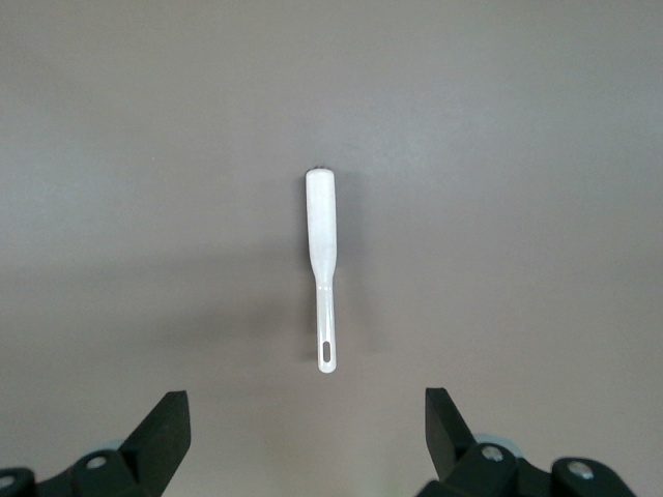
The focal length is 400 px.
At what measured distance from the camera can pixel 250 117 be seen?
1.883ft

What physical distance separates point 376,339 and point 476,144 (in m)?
0.327

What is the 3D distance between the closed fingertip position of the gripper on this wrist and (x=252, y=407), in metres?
0.527

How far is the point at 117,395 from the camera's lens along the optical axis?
634 mm

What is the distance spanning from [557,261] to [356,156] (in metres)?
0.345

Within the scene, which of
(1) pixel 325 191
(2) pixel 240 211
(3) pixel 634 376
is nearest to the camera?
(1) pixel 325 191

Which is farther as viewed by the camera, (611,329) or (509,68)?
(611,329)

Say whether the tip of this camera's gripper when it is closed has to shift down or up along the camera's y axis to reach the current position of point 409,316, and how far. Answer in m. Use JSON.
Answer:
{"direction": "down", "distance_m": 0.043}

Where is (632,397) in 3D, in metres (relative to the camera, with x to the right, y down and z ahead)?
(0.482, 0.238, 0.642)

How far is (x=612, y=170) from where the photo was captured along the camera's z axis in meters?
0.588

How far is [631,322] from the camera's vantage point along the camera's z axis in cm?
62.3

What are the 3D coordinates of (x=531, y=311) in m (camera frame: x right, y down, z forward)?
(0.307, 0.095, 0.620)

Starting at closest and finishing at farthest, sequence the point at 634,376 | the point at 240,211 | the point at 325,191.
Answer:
the point at 325,191 < the point at 240,211 < the point at 634,376

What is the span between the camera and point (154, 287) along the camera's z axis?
0.610 meters

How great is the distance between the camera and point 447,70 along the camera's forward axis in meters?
0.566

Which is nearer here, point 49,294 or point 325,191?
point 325,191

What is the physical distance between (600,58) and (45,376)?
963 mm

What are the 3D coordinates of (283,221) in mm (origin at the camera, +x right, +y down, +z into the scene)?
(-75, -43, 596)

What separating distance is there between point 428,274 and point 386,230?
0.094 metres

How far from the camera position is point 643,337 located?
627 mm

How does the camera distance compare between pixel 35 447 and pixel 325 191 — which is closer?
pixel 325 191

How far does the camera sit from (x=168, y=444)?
130 mm

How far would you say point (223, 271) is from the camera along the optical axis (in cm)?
60.7

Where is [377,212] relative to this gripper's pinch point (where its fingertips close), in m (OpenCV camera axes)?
(0.075, -0.115, 0.432)

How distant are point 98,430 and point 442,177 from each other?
26.50 inches

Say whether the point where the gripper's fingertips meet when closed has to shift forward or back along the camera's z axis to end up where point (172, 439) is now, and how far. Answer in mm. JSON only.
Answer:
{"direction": "back", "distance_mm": 31}

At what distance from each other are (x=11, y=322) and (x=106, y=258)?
0.184 m
